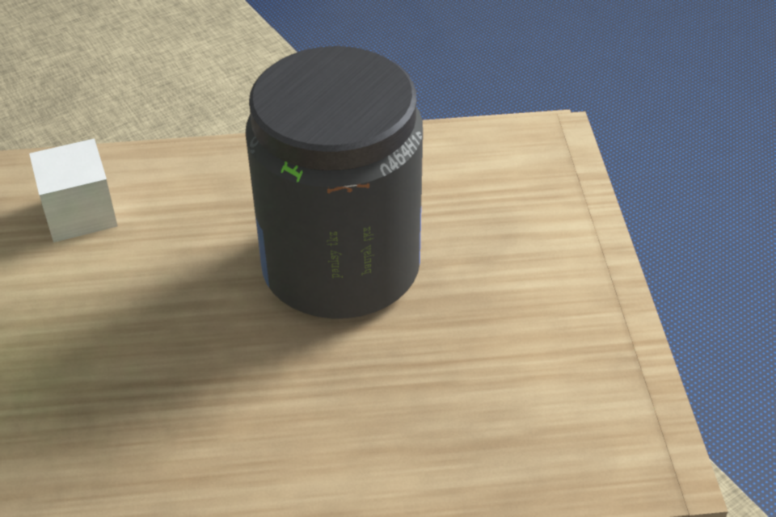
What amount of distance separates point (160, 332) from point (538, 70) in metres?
2.107

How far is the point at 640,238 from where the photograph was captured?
2.219 meters

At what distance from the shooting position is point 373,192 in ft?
1.719

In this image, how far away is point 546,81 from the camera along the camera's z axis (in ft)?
8.406

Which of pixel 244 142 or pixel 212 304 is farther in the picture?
pixel 244 142

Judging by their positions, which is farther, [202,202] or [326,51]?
[202,202]

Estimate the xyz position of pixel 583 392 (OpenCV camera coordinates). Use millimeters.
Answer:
(94, 64, 555)

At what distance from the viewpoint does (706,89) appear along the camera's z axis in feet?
8.331

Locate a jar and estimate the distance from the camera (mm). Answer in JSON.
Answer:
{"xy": [336, 180], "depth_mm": 516}

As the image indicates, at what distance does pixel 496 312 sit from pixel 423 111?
1932 mm

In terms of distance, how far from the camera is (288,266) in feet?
1.846

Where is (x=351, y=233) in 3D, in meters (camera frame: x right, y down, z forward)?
(-0.017, -0.012, 0.538)

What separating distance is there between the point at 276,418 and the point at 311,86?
156mm

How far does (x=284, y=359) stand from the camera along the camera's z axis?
569mm

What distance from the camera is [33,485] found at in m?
0.520

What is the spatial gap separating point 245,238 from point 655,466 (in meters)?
0.247

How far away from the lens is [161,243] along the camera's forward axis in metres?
0.626

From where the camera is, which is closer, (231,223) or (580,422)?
(580,422)
